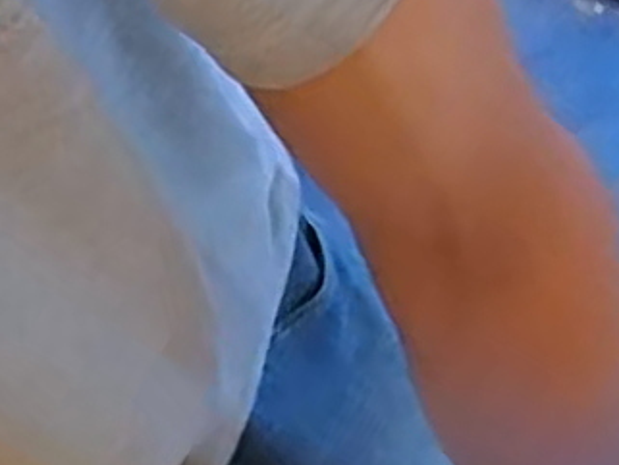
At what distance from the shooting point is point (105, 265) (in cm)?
27.1

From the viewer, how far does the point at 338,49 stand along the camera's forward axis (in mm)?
233

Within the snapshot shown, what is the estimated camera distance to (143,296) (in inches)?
11.48

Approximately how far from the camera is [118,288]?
0.281 m

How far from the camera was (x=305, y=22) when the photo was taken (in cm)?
22.5

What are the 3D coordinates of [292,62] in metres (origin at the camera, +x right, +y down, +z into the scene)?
(-0.003, -0.035, 0.235)

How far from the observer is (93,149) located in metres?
0.238

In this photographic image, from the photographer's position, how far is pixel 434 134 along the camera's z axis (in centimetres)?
25.8

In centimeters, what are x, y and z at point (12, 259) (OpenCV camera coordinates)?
(-6.5, 0.6, 25.0)

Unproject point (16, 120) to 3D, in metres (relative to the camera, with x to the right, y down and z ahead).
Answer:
(-0.056, -0.021, 0.220)

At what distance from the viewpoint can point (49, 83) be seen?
0.217 metres

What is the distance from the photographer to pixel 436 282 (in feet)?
1.049
